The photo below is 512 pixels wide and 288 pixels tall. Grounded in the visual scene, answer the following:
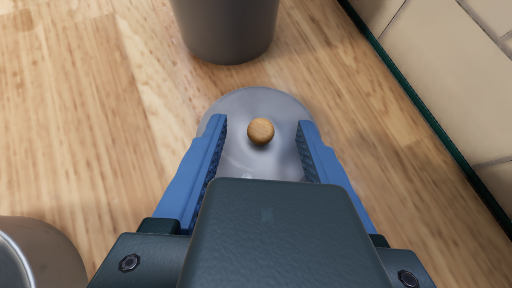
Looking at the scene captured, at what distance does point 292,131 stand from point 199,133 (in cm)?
7.8

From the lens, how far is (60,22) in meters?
0.249

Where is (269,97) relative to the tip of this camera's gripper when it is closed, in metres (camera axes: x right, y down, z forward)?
(0.008, -0.029, 0.035)

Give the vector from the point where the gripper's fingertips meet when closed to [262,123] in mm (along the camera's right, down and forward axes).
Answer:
(1, -3, 4)

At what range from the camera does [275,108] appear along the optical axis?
0.652 feet

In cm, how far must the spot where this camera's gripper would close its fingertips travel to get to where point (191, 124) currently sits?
8.2

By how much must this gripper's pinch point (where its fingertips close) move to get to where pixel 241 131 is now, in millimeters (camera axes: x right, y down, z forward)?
(-16, 2, 20)

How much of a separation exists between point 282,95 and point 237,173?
82 millimetres

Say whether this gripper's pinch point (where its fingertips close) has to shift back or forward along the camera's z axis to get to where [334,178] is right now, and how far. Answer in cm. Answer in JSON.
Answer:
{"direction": "back", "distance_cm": 6.3}

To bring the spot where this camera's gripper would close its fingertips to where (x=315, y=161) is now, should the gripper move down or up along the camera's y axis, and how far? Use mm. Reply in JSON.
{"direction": "down", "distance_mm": 21}

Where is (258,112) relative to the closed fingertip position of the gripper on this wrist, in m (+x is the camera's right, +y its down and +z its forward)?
(-0.002, -0.015, 0.027)

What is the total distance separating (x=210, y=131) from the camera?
13.7 centimetres

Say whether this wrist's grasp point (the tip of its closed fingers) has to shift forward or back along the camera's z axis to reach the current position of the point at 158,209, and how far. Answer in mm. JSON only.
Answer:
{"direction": "back", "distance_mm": 86}

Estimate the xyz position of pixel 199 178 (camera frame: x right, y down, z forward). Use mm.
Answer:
(-25, 15, 100)

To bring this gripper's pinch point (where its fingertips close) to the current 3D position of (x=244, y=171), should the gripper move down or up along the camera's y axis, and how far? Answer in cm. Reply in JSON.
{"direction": "down", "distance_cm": 3.4}

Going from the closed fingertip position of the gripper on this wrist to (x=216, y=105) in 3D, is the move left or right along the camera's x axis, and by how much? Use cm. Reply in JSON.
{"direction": "left", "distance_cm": 3.9}

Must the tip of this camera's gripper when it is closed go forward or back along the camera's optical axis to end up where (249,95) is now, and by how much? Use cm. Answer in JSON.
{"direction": "forward", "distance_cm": 3.6}

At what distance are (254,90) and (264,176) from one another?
0.259 ft

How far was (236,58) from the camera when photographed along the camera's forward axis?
0.229 metres

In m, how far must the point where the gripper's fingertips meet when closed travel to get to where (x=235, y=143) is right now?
0.030
